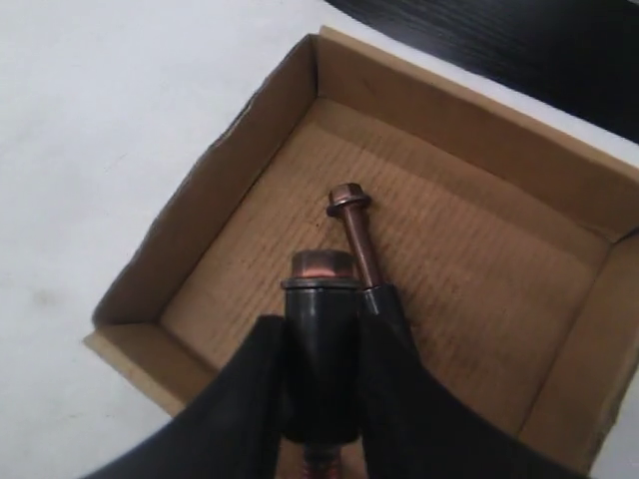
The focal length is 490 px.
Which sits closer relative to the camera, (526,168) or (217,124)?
(526,168)

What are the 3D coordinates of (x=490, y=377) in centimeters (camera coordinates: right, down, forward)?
(6.7, 6.3, 19.3)

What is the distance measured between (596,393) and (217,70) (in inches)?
8.32

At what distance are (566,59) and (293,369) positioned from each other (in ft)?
0.692

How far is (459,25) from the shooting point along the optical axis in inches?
9.73

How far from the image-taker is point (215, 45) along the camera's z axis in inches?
9.90

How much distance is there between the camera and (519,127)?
18.4 cm

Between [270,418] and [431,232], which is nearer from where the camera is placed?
[270,418]

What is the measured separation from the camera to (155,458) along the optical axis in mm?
63

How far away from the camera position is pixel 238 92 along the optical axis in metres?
0.242

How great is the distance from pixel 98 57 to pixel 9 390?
16.3 cm

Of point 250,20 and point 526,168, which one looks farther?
point 250,20

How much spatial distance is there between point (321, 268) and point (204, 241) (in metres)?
0.115

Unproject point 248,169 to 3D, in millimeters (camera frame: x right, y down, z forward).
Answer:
(-32, -21, 216)

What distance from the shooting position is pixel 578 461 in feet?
0.488

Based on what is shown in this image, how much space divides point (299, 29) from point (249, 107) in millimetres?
75

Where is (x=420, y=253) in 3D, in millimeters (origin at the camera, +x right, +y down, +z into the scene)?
(43, 16, 210)

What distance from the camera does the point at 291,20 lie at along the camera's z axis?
0.829ft

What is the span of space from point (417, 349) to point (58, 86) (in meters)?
0.217

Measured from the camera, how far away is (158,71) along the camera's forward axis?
0.817 ft

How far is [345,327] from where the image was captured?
0.354 ft

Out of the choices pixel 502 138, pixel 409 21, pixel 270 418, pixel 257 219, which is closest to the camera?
pixel 270 418

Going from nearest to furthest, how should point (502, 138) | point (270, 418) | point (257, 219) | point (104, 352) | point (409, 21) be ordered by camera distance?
point (270, 418)
point (104, 352)
point (502, 138)
point (257, 219)
point (409, 21)
